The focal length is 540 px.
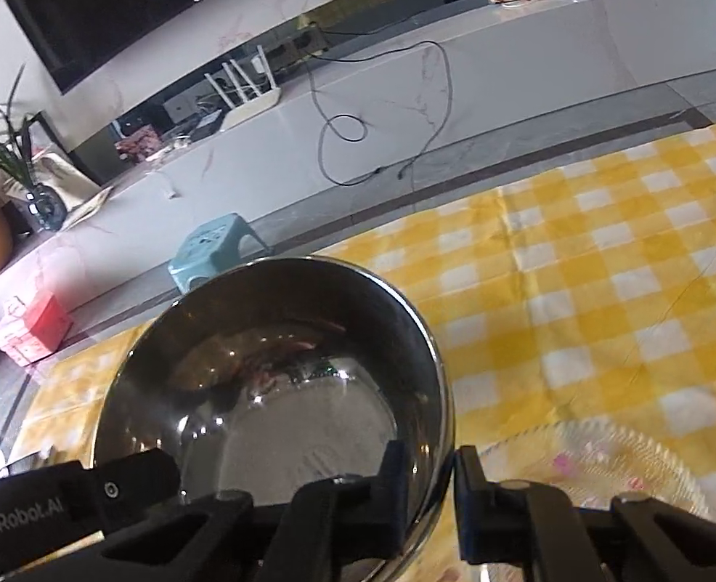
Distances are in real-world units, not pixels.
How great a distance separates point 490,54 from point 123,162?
53.01 inches

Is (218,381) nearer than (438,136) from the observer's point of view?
Yes

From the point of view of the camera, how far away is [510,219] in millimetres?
449

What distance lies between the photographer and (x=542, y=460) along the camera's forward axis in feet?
0.90

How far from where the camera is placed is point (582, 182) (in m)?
0.44

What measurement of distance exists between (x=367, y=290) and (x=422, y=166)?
1.36 metres

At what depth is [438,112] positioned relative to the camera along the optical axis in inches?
56.39

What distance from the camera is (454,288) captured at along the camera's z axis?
417 mm

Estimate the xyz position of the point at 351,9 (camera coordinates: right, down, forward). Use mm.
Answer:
(-43, -859, 1512)

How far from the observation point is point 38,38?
142.4cm

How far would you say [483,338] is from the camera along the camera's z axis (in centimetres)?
36.5

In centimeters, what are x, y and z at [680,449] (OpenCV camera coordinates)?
(16.8, 8.2, 24.2)

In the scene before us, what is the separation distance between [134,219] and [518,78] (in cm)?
125.6

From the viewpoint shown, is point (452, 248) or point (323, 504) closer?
point (323, 504)

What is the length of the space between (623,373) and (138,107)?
185.5cm

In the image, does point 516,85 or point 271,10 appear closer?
point 516,85

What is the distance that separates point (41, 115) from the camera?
169.6 centimetres

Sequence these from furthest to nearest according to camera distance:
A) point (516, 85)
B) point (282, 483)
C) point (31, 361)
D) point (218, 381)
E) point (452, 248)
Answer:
1. point (31, 361)
2. point (516, 85)
3. point (452, 248)
4. point (218, 381)
5. point (282, 483)

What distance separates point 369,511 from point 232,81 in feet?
5.70

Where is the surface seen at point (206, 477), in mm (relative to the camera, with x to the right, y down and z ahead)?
(-54, 63, 178)

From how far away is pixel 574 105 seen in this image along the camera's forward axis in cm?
138.1

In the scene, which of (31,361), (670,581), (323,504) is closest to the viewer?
(670,581)

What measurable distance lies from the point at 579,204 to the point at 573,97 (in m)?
1.12
